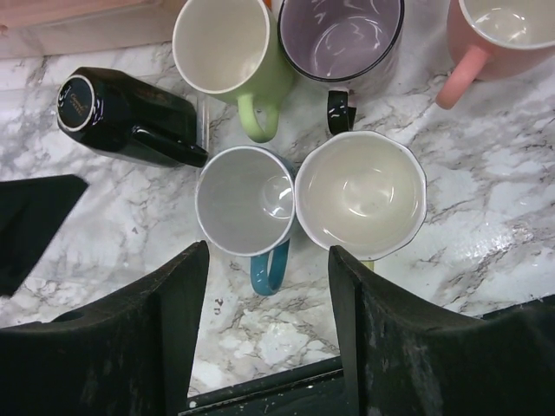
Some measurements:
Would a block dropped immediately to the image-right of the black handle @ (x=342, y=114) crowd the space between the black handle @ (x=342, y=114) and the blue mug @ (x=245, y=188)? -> No.
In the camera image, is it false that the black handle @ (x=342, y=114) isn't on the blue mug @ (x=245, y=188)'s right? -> Yes.
